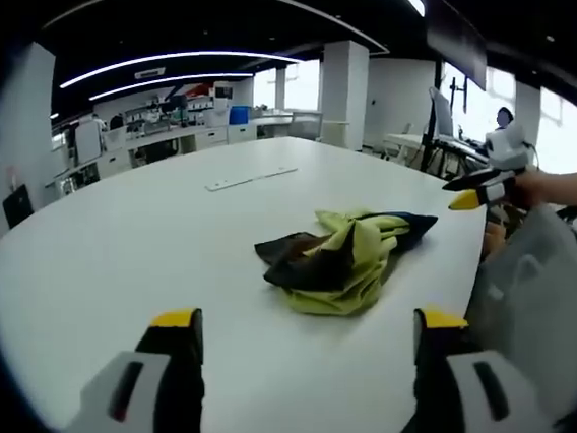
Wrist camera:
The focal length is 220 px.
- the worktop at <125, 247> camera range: 12 inches
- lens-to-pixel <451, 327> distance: 3 inches
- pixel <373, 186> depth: 23 inches
